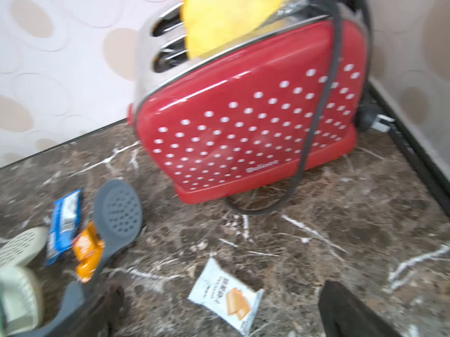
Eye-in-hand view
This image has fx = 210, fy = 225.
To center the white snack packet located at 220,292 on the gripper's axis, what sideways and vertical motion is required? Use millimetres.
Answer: left: 4 and down: 154
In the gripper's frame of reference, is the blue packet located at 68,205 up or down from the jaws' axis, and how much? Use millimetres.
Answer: down: 142
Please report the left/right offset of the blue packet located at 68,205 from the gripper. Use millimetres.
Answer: left: 297
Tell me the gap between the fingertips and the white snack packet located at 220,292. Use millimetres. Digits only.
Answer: 189
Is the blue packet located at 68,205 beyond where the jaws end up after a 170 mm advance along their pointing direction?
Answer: Yes.
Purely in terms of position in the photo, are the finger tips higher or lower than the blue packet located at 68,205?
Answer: Lower.
